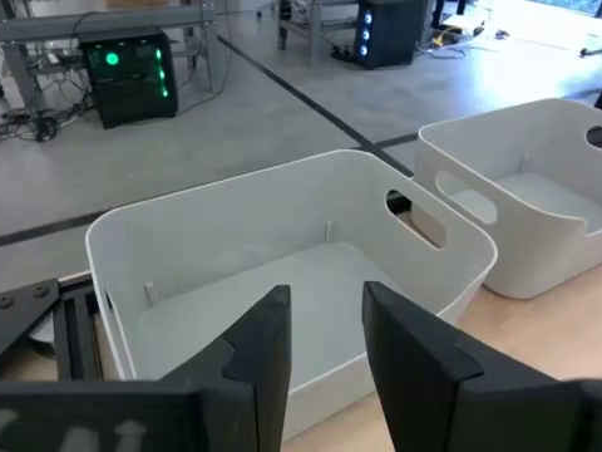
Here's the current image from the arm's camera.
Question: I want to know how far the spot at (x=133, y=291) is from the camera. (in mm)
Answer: 257 millimeters

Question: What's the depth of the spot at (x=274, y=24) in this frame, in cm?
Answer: 433.4 centimeters

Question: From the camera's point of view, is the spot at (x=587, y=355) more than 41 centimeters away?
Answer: No

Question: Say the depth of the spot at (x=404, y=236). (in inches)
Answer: 11.7 inches

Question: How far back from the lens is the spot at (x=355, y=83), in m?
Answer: 3.109 meters

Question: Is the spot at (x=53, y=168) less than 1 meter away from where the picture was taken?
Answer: No

